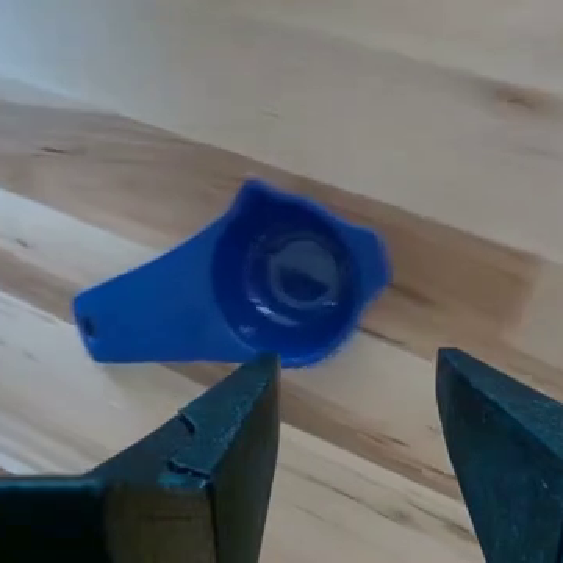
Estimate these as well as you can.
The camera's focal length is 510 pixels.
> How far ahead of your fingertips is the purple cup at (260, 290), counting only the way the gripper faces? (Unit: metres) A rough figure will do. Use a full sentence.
Along the gripper's pointing direction, the purple cup at (260, 290) lies ahead of the fingertips by 0.07 metres.
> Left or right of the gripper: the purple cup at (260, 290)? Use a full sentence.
The side of the gripper that the purple cup at (260, 290) is on is the left.
